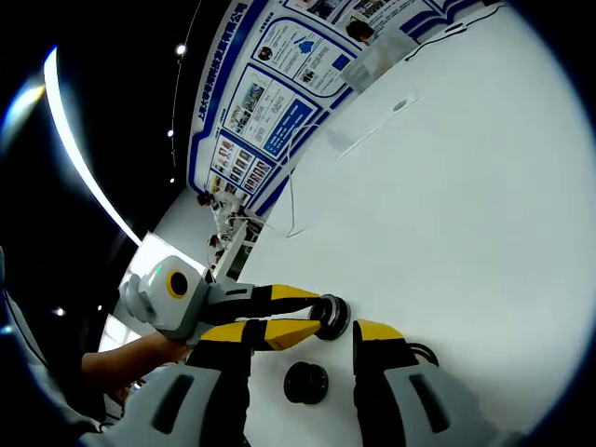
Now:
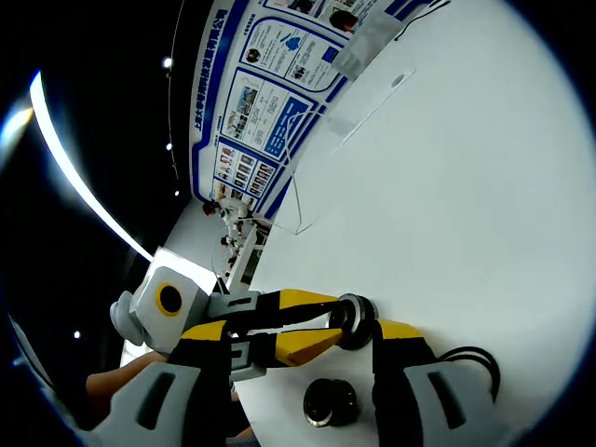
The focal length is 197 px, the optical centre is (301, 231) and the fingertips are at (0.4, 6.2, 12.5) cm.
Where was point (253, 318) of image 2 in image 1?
[247, 306]
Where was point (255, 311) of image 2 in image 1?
[250, 300]
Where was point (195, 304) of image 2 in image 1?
[197, 290]
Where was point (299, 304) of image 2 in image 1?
[287, 296]
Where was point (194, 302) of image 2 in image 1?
[197, 288]
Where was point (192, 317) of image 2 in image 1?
[194, 300]
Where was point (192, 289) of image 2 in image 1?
[196, 277]
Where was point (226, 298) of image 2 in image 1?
[224, 288]
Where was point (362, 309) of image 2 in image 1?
[338, 308]
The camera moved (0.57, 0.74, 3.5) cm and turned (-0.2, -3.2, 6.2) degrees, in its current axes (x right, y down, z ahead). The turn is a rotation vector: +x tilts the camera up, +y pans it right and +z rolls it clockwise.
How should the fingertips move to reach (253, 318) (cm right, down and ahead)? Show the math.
Match in image 1: (247, 306)
Lens distortion: small
Corrected for the turn = (247, 306) rotated by (0.2, 3.2, -6.2) degrees = (267, 309)
Disparity in x = 267 - 253 = 14 px
Pixels from centre = 267 - 301 = -34 px
Depth = (focal length * move right - pixels from centre * move ahead) / disparity = (197 * 0.57 - (-34) * 3.5) / 14 = (112.29 - (-119)) / 14 = 231.29 / 14 = 16.5 cm
Right of the camera: about -4.4 cm
Down from the camera: about 8.1 cm
Offset = (right, down, depth) - fingertips = (-4.4, 8.1, 16.5) - (0.4, 6.2, 12.5) = (-4.8, 1.9, 4.0) cm
Would the fingertips close on that exact spot? no
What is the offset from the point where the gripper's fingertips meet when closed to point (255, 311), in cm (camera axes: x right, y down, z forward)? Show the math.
Match in image 1: (250, 300)
Lens distortion: small
Corrected for the turn = (250, 300) rotated by (0.2, 3.2, -6.2) degrees = (269, 303)
Disparity in x = 269 - 255 = 14 px
Pixels from centre = 269 - 301 = -32 px
Depth = (focal length * move right - pixels from centre * move ahead) / disparity = (197 * 0.57 - (-32) * 3.5) / 14 = (112.29 - (-112)) / 14 = 224.29 / 14 = 16.0 cm
Right of the camera: about -4.1 cm
Down from the camera: about 7.1 cm
Offset = (right, down, depth) - fingertips = (-4.1, 7.1, 16.0) - (0.4, 6.2, 12.5) = (-4.5, 0.9, 3.5) cm
Would the fingertips close on that exact spot? no
